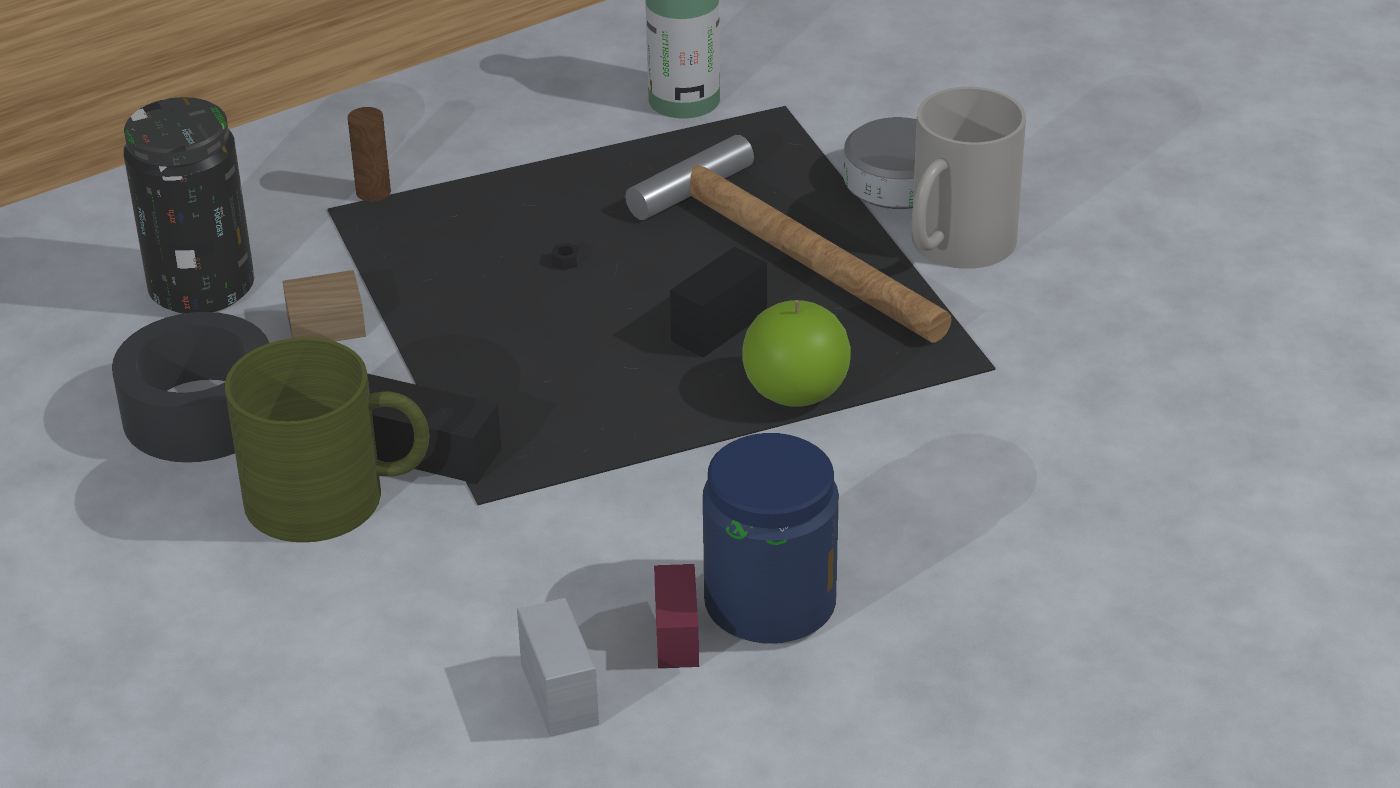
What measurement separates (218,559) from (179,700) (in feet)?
0.426

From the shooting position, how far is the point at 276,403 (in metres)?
1.757

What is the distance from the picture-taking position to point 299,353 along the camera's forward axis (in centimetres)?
173.8

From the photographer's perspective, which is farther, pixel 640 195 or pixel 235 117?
pixel 235 117

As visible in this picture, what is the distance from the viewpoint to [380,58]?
7.343 ft

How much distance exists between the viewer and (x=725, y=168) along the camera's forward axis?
203.7 cm

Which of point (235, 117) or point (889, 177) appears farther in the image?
point (235, 117)

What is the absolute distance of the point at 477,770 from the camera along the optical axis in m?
1.560

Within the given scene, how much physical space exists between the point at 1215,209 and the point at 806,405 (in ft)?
1.340

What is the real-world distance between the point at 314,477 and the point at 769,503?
1.026 ft

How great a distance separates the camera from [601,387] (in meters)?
1.847

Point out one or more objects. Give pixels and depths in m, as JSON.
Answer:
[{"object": "cylinder", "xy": [369, 153], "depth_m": 2.009}, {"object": "hammer", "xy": [782, 232], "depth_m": 1.957}]

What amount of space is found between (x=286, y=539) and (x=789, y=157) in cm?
56.8

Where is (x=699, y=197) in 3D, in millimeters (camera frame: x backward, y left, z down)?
(-2014, 0, -151)

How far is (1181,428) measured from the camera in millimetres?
1805

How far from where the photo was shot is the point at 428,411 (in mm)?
1765

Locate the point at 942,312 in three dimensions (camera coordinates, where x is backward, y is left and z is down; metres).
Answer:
(-1.869, -0.173, -0.058)

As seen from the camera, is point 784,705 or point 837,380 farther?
point 837,380
